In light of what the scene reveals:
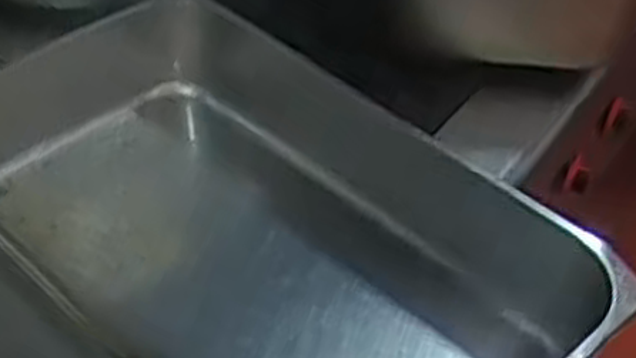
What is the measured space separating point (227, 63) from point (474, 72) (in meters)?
0.252

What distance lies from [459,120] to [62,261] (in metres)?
0.429

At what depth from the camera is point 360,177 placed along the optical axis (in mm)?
823

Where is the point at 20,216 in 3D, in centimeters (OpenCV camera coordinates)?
(-25.2, 3.1, 81.1)

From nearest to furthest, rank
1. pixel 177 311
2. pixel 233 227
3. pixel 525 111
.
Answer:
pixel 177 311 → pixel 233 227 → pixel 525 111

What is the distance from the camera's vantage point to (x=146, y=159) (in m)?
0.879

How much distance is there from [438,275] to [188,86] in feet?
0.996

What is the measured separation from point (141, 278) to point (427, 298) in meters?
0.229

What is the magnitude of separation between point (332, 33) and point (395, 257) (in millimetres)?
348

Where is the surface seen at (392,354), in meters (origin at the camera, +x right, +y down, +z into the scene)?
(0.057, 0.134, 0.747)

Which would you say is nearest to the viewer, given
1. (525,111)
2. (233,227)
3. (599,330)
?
(599,330)

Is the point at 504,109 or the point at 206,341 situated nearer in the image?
the point at 206,341

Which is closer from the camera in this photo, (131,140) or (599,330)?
(599,330)

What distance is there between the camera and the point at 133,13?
900 millimetres

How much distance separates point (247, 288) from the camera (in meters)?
0.770

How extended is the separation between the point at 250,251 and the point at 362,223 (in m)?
0.101

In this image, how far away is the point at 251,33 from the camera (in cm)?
87.2

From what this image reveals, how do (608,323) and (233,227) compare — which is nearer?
(608,323)

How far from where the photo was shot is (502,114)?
98.6cm

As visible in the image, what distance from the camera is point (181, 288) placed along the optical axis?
0.770m

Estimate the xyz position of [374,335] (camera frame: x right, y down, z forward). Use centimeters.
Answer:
(4.3, 12.1, 75.5)

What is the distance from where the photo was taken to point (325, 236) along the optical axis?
2.713ft

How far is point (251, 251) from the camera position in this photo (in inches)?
31.62
